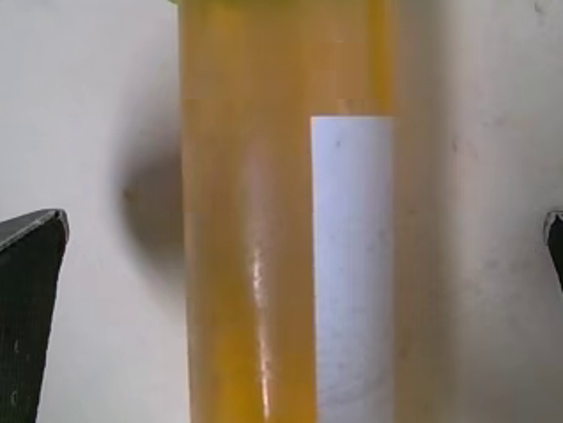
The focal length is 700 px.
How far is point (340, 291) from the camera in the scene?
0.286 feet

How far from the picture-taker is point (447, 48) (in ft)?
0.351

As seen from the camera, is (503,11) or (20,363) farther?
(503,11)

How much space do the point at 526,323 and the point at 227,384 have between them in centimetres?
5.0

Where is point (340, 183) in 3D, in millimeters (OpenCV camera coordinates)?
(7, -4, 86)

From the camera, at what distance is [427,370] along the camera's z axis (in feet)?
0.368

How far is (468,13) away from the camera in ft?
0.348

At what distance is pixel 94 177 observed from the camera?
0.387 feet

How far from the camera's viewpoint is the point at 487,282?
0.110 m

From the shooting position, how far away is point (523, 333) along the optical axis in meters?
0.110

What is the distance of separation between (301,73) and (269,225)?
0.019 metres

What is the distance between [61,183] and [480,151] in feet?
0.228

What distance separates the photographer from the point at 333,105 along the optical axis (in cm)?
8.4

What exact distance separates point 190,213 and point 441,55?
0.047 m

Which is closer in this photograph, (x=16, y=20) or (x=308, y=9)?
(x=308, y=9)

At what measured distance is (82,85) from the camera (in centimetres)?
11.7

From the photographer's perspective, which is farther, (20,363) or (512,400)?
(512,400)

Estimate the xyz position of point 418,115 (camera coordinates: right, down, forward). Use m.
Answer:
(0.021, -0.015, 0.108)

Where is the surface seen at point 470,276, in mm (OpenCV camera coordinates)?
(29, 10, 110)

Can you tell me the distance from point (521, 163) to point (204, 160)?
0.050 meters
